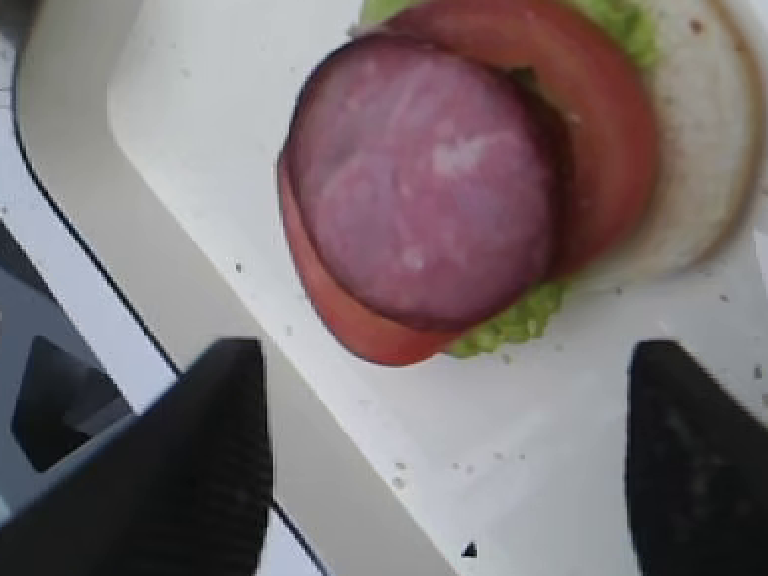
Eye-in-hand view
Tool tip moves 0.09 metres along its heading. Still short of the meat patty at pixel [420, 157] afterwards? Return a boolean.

False

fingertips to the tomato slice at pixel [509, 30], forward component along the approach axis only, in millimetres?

71 millimetres forward.

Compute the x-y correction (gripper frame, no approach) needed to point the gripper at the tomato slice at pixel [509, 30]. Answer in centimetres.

The sideways and vertical offset from the gripper's axis to the tomato slice at pixel [509, 30] is 1.1 centimetres to the right and 3.0 centimetres up.

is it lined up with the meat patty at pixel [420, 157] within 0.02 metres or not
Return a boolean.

True

